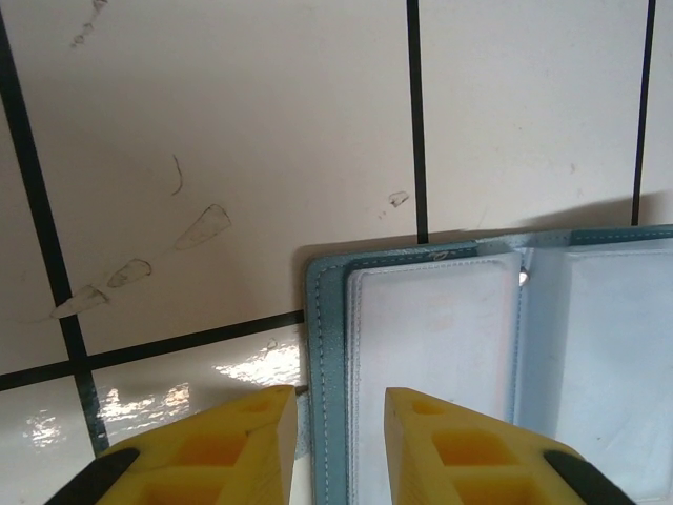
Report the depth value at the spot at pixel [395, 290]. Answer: 12.5 centimeters from the camera.
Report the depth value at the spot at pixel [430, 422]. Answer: 7.2 centimeters from the camera.
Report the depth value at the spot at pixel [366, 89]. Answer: 11.6 centimeters from the camera.
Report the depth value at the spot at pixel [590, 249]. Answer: 14.0 centimeters from the camera.
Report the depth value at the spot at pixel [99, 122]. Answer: 9.4 centimeters from the camera.
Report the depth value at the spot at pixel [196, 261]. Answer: 10.8 centimeters from the camera.
